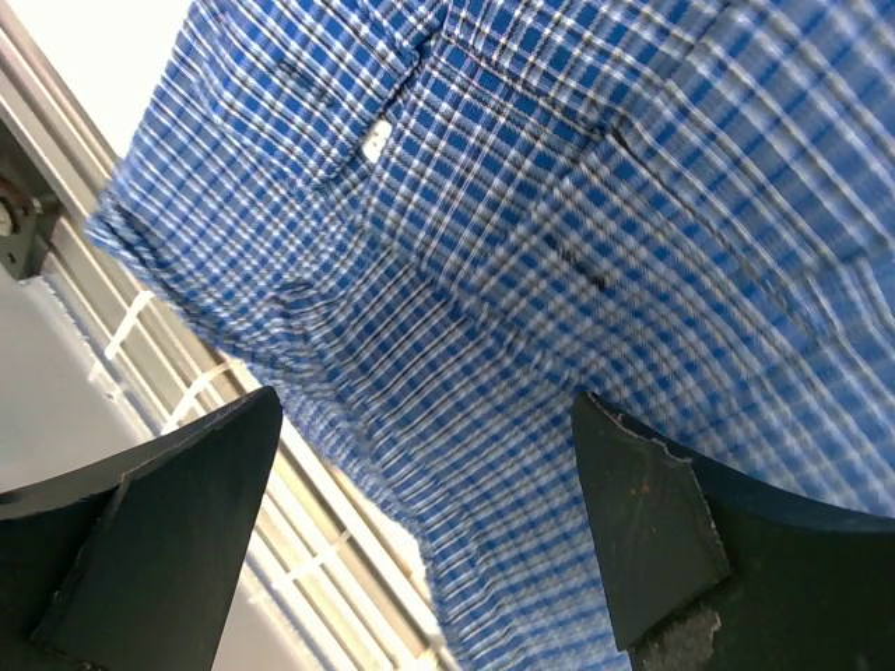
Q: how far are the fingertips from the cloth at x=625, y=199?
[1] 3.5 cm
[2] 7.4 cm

2

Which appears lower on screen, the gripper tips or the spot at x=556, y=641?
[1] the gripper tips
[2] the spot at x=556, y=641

2

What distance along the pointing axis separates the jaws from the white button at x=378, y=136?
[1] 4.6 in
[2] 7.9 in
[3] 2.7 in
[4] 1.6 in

3

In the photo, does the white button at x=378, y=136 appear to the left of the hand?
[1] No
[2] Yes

2

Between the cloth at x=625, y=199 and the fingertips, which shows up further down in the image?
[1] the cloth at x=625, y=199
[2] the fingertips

2

